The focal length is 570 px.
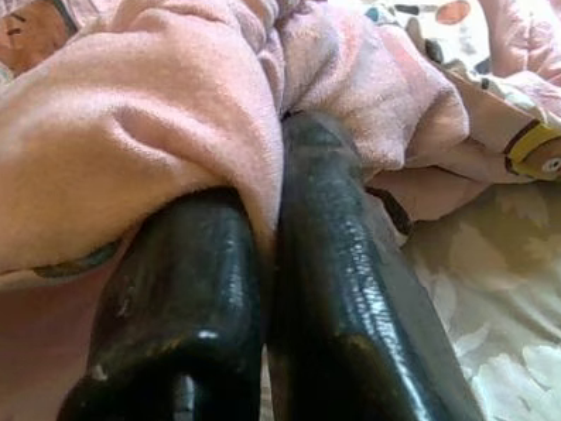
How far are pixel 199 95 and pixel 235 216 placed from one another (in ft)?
0.057

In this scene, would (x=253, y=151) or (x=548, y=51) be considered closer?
(x=253, y=151)

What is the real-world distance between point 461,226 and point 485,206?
2.6cm

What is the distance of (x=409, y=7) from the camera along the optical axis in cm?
48.8

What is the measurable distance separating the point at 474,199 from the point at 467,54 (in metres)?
0.124

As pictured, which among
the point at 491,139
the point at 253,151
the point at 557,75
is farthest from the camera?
the point at 557,75

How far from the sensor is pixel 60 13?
0.443 m

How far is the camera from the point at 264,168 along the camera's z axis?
0.216ft

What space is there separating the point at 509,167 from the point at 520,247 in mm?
58

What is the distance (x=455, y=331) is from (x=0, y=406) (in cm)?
26.3

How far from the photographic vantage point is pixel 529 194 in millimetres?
418

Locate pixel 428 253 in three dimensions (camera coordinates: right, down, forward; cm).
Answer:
(9.8, 2.9, 38.5)

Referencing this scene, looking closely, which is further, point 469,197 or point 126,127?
point 469,197

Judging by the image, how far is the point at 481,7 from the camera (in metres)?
0.488

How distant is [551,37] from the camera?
469 millimetres

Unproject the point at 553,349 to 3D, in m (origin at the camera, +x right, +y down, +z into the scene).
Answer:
(0.167, 0.086, 0.358)

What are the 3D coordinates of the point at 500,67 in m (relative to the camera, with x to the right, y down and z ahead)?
(0.171, -0.112, 0.454)

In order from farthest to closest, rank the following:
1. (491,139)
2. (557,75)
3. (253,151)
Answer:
1. (557,75)
2. (491,139)
3. (253,151)

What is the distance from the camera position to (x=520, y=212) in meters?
0.409

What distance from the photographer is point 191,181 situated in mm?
63

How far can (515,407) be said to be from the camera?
0.336 m

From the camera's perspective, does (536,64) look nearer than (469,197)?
No
